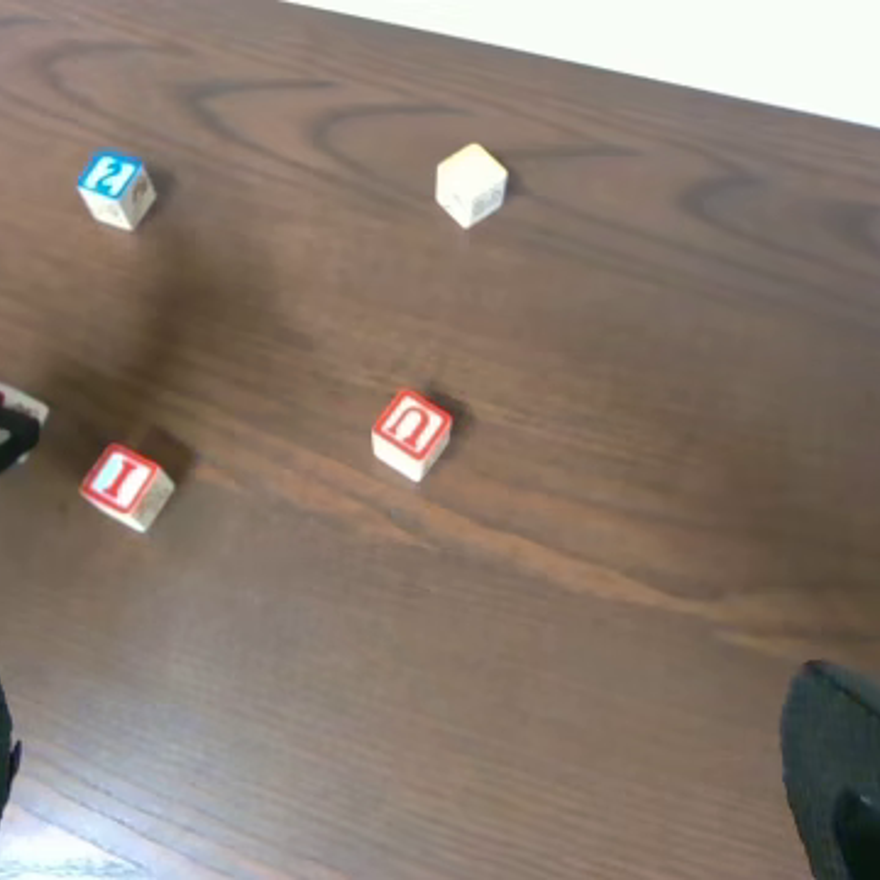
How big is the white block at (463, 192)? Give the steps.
Real span: about 3.9 cm
Edges: (446, 209), (495, 161)
Span in pixels = sqrt((495 - 446)^2 + (209 - 161)^2) = 69 px
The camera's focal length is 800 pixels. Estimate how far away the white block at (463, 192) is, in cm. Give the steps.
Depth = focal length * real span / span in pixels = 800 * 3.9 / 69 = 45.2 cm
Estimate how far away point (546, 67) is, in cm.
53.1
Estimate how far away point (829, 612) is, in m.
0.390
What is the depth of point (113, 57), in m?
0.543
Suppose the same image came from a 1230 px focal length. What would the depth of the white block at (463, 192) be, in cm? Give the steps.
Depth = focal length * real span / span in pixels = 1230 * 3.9 / 69 = 69.5 cm
